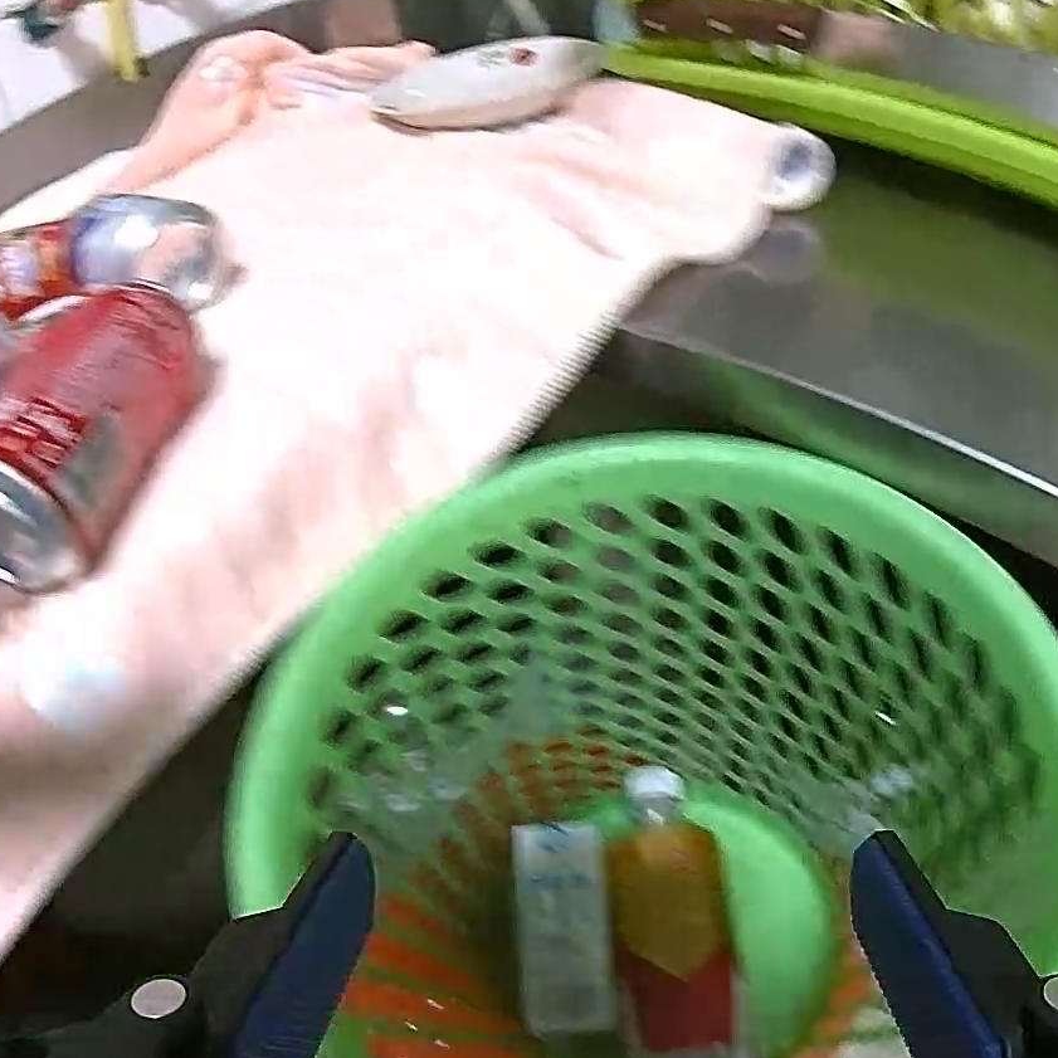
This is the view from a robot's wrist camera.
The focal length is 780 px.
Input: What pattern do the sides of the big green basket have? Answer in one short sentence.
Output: They are covered in rows of small oval holes.
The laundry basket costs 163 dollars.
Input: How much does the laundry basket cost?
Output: 163 dollars
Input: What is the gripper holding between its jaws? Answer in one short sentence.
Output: The gripper does not appear to be holding anything, as its jaws are open.
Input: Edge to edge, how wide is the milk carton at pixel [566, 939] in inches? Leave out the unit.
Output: 1.9
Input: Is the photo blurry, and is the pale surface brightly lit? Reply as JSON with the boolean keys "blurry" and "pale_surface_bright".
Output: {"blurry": true, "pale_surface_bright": true}
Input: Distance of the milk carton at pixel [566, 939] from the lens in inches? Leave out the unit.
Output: 13.9
